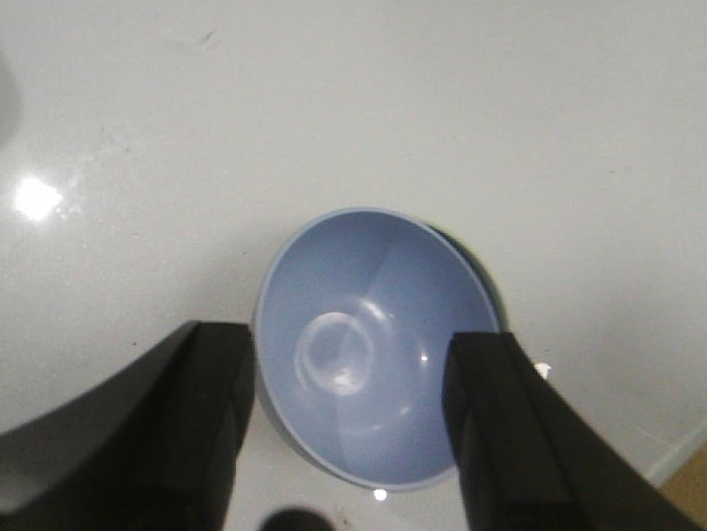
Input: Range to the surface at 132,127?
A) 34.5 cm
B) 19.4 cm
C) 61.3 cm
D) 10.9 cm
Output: A
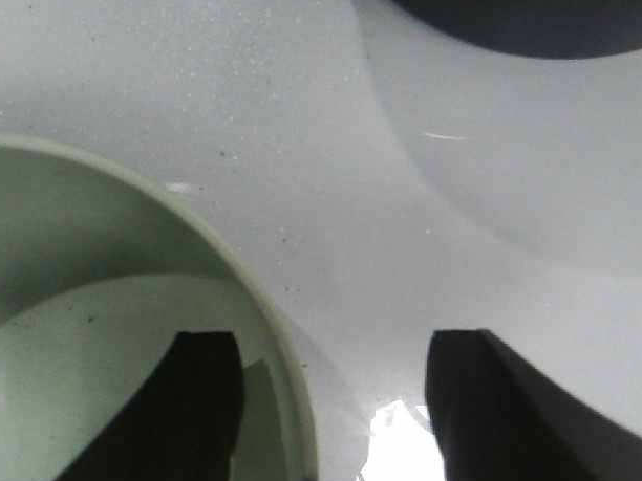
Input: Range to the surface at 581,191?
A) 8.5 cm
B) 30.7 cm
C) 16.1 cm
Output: C
